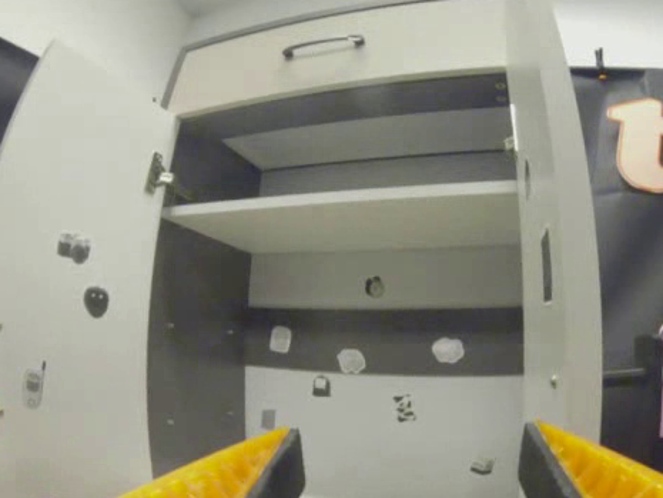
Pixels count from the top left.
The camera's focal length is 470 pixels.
(1) Pixel (210, 244) is less than 150cm from camera, true?
Solution: Yes
(2) Is pixel (324, 99) nearer to the camera than pixel (201, 17), or the other way round?
Solution: Pixel (324, 99)
(3) the camera and pixel (395, 179) more than 94cm apart?
Solution: No
(4) I want the one farther from the camera, pixel (67, 66) or pixel (499, 244).
Solution: Pixel (499, 244)
(5) Give me the range from the camera to pixel (187, 356).
Solution: Roughly 61.6cm
(6) Judging from the image, how far is pixel (499, 244) from pixel (395, 179)?
Solution: Roughly 21.2cm
